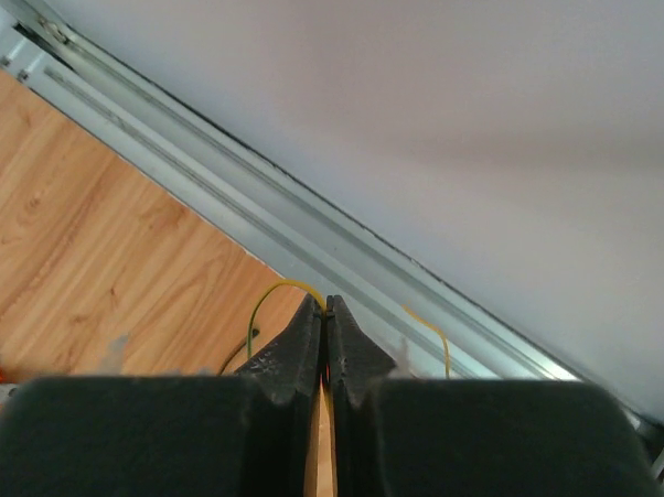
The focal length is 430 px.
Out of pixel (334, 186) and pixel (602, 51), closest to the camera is pixel (602, 51).
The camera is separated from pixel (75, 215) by 39.8 centimeters.
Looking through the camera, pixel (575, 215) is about 18.7 centimeters away.
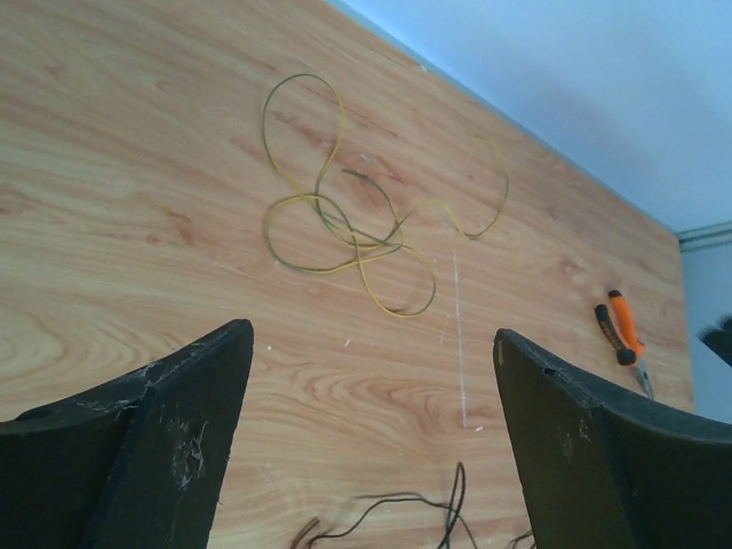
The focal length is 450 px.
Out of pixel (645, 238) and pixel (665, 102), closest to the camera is pixel (665, 102).
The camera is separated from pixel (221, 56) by 32.5 centimeters.
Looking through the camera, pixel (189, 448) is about 10.1 centimeters away.
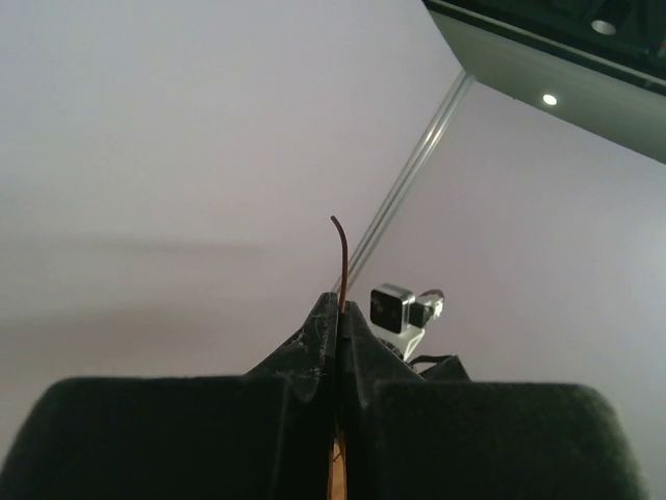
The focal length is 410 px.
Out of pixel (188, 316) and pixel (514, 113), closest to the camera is pixel (188, 316).
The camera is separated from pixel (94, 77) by 40.8 centimeters.
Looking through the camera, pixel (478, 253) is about 97.9 centimeters away.
